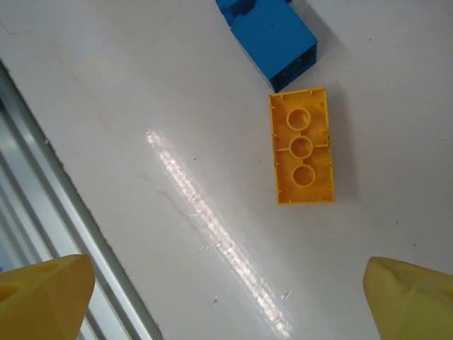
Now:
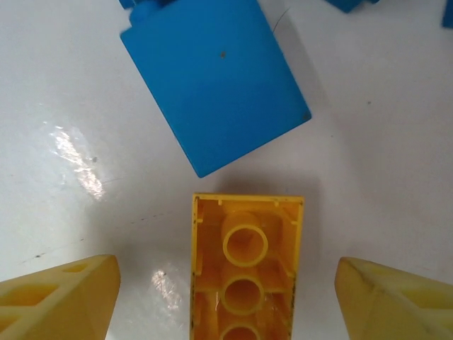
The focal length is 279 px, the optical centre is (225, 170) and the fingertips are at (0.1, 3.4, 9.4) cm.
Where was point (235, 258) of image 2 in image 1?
[294, 127]
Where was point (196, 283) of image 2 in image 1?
[274, 142]
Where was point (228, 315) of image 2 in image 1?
[294, 160]
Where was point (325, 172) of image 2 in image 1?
[347, 84]
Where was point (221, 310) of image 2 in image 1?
[290, 157]
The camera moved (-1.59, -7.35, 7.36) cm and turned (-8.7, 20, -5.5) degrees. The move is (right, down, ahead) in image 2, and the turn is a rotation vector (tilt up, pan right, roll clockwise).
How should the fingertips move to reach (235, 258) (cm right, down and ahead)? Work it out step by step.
Match in image 1: (294, 127)
Lens distortion: small
With the camera's turn undone = (294, 127) rotated by (8.7, -20, 5.5) degrees = (202, 86)
Parallax in y = 86 - 258 = -172 px
Pixels from centre = 86 - 170 = -84 px
Depth = (focal length · move down - pixels from centre · move ahead) / parallax = (279 · (-7.35) - (-84) · 7.36) / (-172) = (-2050.65 - (-618.24)) / (-172) = -1432.41 / (-172) = 8.3 cm
Right of the camera = (x - centre x) · depth / focal length = (235 - 225) · 8.3 / 279 = 0.3 cm
Down from the camera = (y - centre y) · depth / focal length = (258 - 170) · 8.3 / 279 = 2.6 cm
From the fingertips = (right, down, depth) - fingertips = (0.3, 2.6, 8.3) - (0.1, 3.4, 9.4) = (0.2, -0.8, -1.1) cm
Would closing now pinch that exact spot? maybe
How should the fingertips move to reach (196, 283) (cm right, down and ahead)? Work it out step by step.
Match in image 1: (274, 142)
Lens distortion: small
With the camera's turn undone = (274, 142) rotated by (8.7, -20, 5.5) degrees = (180, 98)
Parallax in y = 98 - 283 = -185 px
Pixels from centre = 98 - 170 = -72 px
Depth = (focal length · move down - pixels from centre · move ahead) / parallax = (279 · (-7.35) - (-72) · 7.36) / (-185) = (-2050.65 - (-529.92)) / (-185) = -1520.73 / (-185) = 8.2 cm
Right of the camera = (x - centre x) · depth / focal length = (196 - 225) · 8.2 / 279 = -0.9 cm
Down from the camera = (y - centre y) · depth / focal length = (283 - 170) · 8.2 / 279 = 3.3 cm
From the fingertips = (right, down, depth) - fingertips = (-0.9, 3.3, 8.2) - (0.1, 3.4, 9.4) = (-1.0, -0.1, -1.2) cm
Would closing now pinch that exact spot? yes
